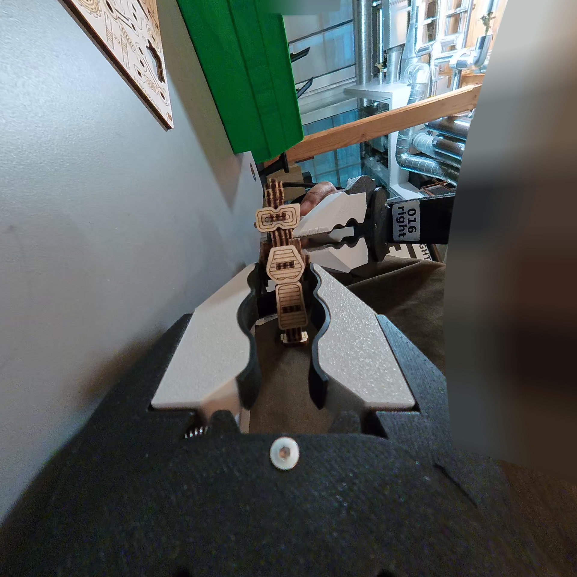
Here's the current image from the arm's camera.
the wooden model located at (x=285, y=265) distance to camera (centimeters): 12
estimated 3D distance, the wooden model located at (x=285, y=265) to the spot at pixel (x=123, y=511) (centimeters): 10
measured depth of the spot at pixel (x=131, y=30) (centimeters): 14
the spot at pixel (x=401, y=227) vs the spot at pixel (x=129, y=383) closest: spot at pixel (x=129, y=383)
distance from camera to the green box located at (x=249, y=78) (centimeters): 29
farther of the spot at pixel (x=123, y=511) and the spot at pixel (x=419, y=69): spot at pixel (x=419, y=69)
real distance the green box located at (x=249, y=78) to the spot at pixel (x=419, y=69) (centimeters): 414
camera-to-spot at pixel (x=279, y=384) distance (centimeters): 28
